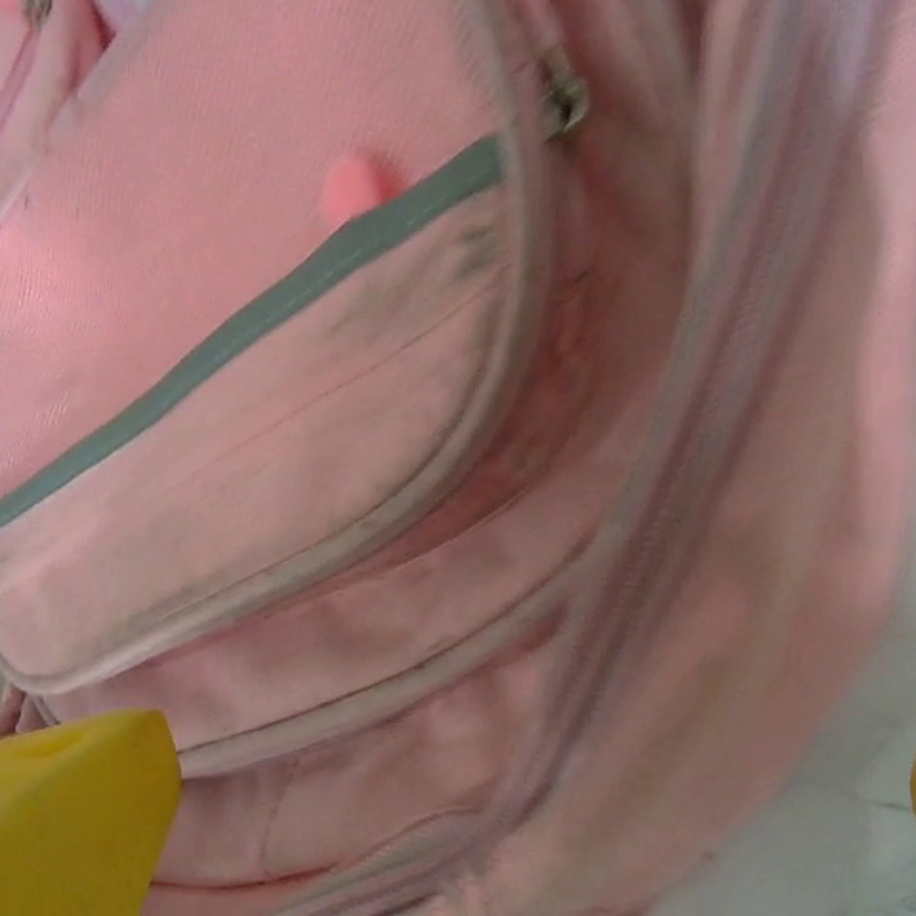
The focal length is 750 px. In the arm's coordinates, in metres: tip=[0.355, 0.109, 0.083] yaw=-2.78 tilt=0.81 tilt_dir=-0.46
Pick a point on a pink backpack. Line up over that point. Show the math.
Pink backpack: pixel (430, 361)
Where the gripper would land: (743, 685)
Error right in the image ~ -0.034 m
Error up in the image ~ 0.058 m
Image right, in the arm's axes = (cos(yaw), sin(yaw)) = (cos(-2.78), sin(-2.78)) = (-0.935, -0.354)
Image up, in the arm's axes = (-sin(yaw), cos(yaw)) = (0.354, -0.935)
Move = error right * image right + error up * image up = -0.034 * (-0.935, -0.354) + 0.058 * (0.354, -0.935) = (0.052, -0.042) m
Goal = tip + move = (0.355, 0.109) + (0.052, -0.042) = (0.407, 0.067) m
Distance to move = sqrt(0.052**2 + (-0.042)**2) = 0.067 m
Lined up before moving (within 0.02 m)? 0.067 >= 0.02, so no
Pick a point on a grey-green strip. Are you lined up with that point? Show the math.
Grey-green strip: pixel (476, 170)
Where the gripper would land: (743, 685)
Error right in the image ~ -0.025 m
Error up in the image ~ 0.091 m
Image right, in the arm's axes = (cos(yaw), sin(yaw)) = (cos(-2.78), sin(-2.78)) = (-0.935, -0.354)
Image up, in the arm's axes = (-sin(yaw), cos(yaw)) = (0.354, -0.935)
Move = error right * image right + error up * image up = -0.025 * (-0.935, -0.354) + 0.091 * (0.354, -0.935) = (0.056, -0.076) m
Goal = tip + move = (0.355, 0.109) + (0.056, -0.076) = (0.411, 0.033) m
Distance to move = sqrt(0.056**2 + (-0.076)**2) = 0.094 m
Lined up (within 0.02 m)? 0.094 >= 0.02, so no
